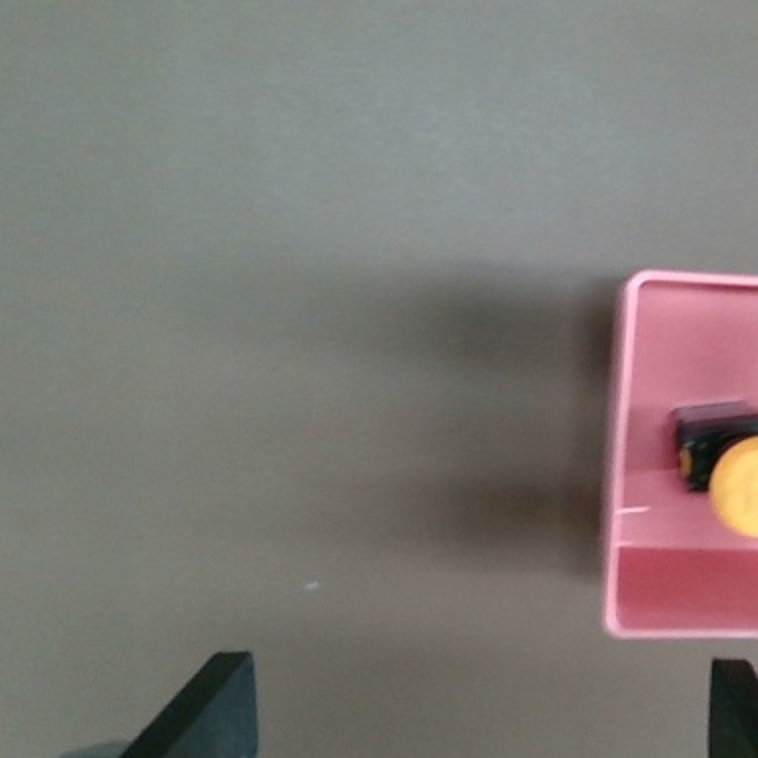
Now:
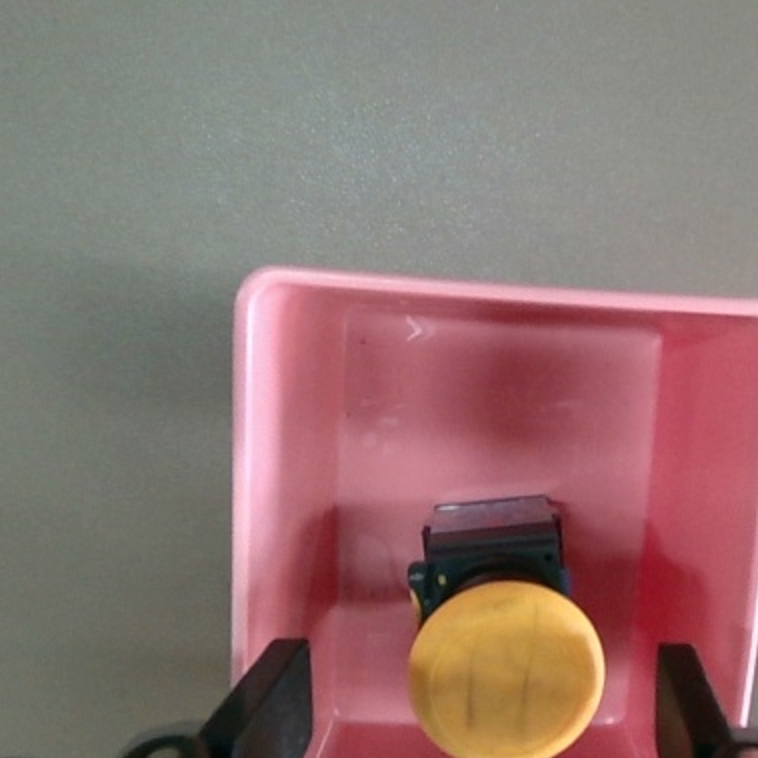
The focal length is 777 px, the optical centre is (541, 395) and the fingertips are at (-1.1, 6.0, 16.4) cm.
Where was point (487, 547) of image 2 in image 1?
[726, 427]
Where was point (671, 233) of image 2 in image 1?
out of view
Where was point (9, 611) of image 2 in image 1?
[415, 473]
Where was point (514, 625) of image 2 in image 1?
out of view
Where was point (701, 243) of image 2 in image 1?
out of view
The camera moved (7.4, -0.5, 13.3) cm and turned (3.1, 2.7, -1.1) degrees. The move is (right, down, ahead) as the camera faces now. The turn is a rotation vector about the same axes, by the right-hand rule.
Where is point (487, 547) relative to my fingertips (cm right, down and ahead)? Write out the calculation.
Same point in image 1: (726, 427)
Lens distortion: small
Corrected for the turn = (726, 427) rotated by (-3.1, -2.7, 1.1) degrees = (687, 472)
Shift in x = 687 - 487 = 200 px
Pixels from centre = 687 - 541 = 146 px
Depth = (focal length * move right - pixels from centre * move ahead) / shift = (777 * 7.4 - 146 * 13.3) / 200 = (5749.8 - 1941.8) / 200 = 3808 / 200 = 19.0 cm
Right of the camera = (x - centre x) * depth / focal length = (487 - 541) * 19.0 / 777 = -1.3 cm
Down from the camera = (y - centre y) * depth / focal length = (547 - 395) * 19.0 / 777 = 3.7 cm
Offset = (right, down, depth) - fingertips = (-1.3, 3.7, 19.0) - (-1.1, 6.0, 16.4) = (-0.2, -2.3, 2.6) cm
Between the fingers? no
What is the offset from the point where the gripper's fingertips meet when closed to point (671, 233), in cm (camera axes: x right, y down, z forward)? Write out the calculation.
Same point in image 1: out of view, so can't triangulate
Estimated depth ≈ 21.9 cm
Right of the camera = (x - centre x) * depth / focal length = (671 - 541) * 21.9 / 777 = 3.7 cm
Down from the camera = (y - centre y) * depth / focal length = (233 - 395) * 21.9 / 777 = -4.6 cm
Offset = (right, down, depth) - fingertips = (3.7, -4.6, 21.9) - (-1.1, 6.0, 16.4) = (4.8, -10.6, 5.5) cm
Between the fingers? no
